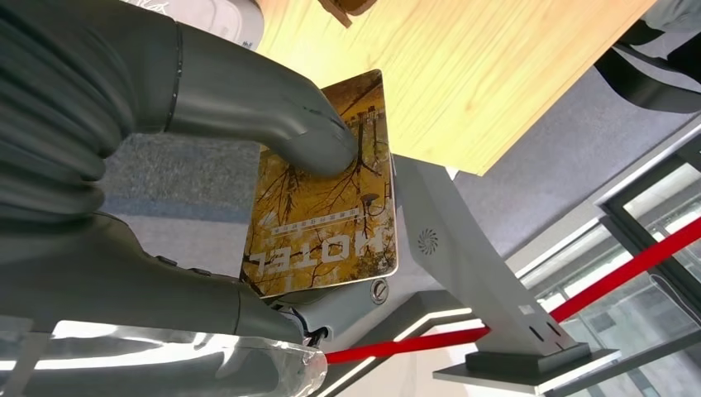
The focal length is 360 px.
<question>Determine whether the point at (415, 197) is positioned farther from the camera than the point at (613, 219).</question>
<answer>Nope</answer>
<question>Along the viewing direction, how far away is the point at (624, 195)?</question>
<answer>Roughly 293 cm from the viewpoint.</answer>
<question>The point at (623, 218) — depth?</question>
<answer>Close to 293 cm.</answer>
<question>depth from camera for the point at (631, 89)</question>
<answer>Somewhere near 73 cm.</answer>
